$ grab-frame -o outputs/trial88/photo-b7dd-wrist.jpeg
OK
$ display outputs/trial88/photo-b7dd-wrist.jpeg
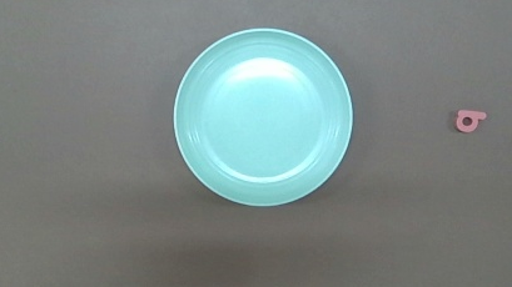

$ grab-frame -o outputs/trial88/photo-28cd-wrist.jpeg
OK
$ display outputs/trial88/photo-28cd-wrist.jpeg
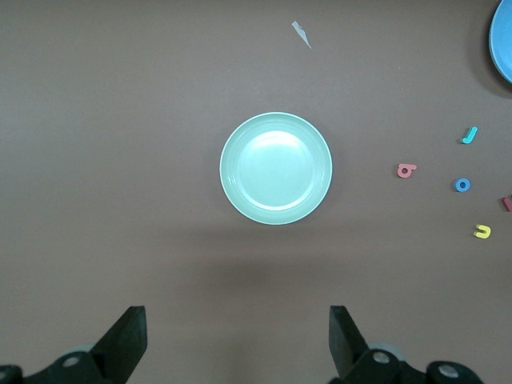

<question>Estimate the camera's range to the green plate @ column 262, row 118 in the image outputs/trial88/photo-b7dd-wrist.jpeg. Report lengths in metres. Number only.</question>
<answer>0.558</answer>
